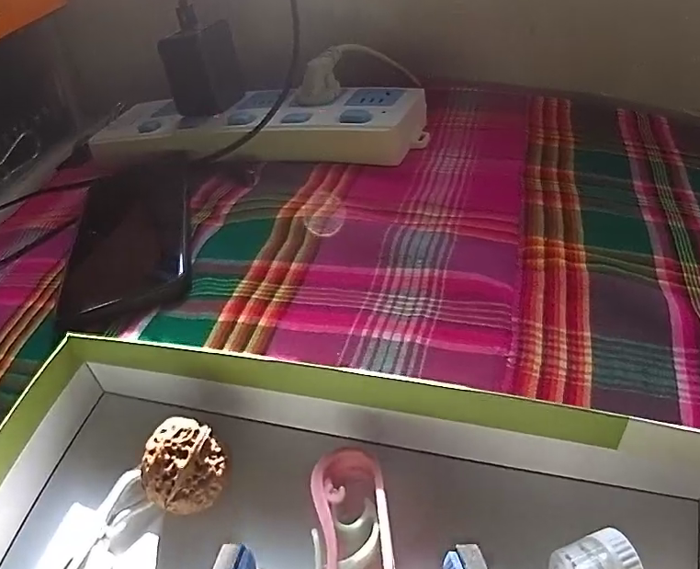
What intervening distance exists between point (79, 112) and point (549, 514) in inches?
22.81

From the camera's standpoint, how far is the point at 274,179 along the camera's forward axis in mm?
348

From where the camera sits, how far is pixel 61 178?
1.437 feet

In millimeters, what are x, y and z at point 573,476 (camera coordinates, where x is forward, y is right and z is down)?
(162, 72, 58)

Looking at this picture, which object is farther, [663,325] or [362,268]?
[362,268]

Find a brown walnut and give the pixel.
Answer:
[183, 462]

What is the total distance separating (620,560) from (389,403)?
0.08 m

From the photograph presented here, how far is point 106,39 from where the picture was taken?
49.1cm

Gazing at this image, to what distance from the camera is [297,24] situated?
0.45 meters

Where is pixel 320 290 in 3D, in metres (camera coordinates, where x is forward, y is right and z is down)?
(0.258, -0.013, 0.002)

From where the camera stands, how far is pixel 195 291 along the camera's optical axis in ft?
0.89

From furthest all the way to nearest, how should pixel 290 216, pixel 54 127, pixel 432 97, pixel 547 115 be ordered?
pixel 54 127 > pixel 432 97 > pixel 547 115 > pixel 290 216

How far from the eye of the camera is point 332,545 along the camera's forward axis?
143 mm

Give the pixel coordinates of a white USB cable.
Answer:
(91, 563)

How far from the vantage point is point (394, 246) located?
0.27 metres

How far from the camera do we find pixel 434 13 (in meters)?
0.42

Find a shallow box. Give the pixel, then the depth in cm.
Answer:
[330,390], 17.6 cm

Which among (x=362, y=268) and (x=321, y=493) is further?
(x=362, y=268)

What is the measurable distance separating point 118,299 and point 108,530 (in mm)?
126

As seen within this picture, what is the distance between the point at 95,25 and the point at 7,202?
199 mm
